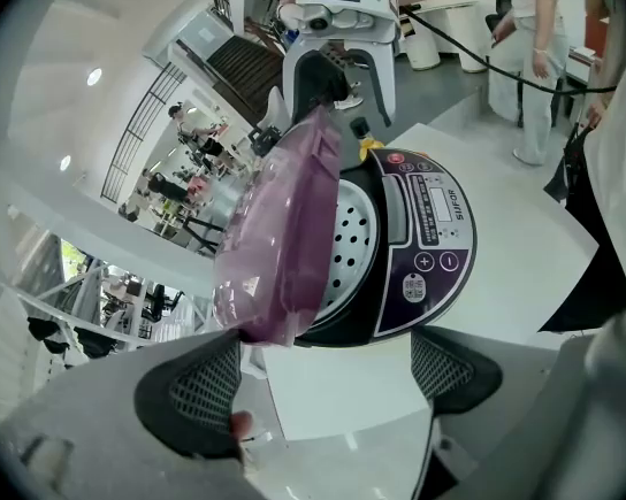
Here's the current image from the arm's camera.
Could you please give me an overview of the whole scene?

A gripper is positioned in front of a kitchen appliance with a raised lid and a button panel, which sits on a white table. Behind it is a bright indoor space with white walls and ceiling lights. Several people and various pieces of equipment can be seen in the background.

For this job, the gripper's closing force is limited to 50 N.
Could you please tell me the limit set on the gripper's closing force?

50 N

What's farther from the viewpoint: point (235, 156) or the pale metal inner plate at (350, 250)?

point (235, 156)

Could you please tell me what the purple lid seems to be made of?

Shiny plastic

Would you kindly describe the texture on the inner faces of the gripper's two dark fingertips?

They have a mesh-like grid texture.

In this photo, does the curved control panel at (432, 243) lie less than 2.1 inches from the point the shot was taken from?

nope

